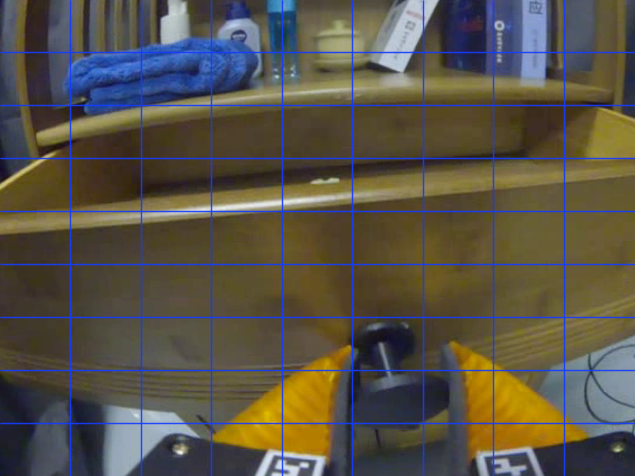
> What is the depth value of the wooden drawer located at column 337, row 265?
Close to 13.4 centimetres.
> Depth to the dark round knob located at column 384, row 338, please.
The dark round knob located at column 384, row 338 sits about 14.9 centimetres away.
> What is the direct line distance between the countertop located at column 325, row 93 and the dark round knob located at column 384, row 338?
About 20.2 centimetres.
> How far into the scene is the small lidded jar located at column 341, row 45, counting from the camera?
That's 45.1 centimetres.
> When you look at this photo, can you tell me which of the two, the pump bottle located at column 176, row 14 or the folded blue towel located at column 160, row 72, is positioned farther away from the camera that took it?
The pump bottle is more distant.
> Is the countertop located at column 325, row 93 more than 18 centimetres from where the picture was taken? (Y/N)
Y
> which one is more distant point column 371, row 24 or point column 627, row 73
I think point column 627, row 73.
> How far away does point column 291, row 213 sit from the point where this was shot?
It's 12.2 centimetres away.
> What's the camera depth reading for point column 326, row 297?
Approximately 14.2 centimetres.
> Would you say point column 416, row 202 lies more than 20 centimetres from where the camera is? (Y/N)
N
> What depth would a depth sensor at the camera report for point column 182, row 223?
It's about 12.3 centimetres away.
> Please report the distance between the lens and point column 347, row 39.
44.6 centimetres from the camera.
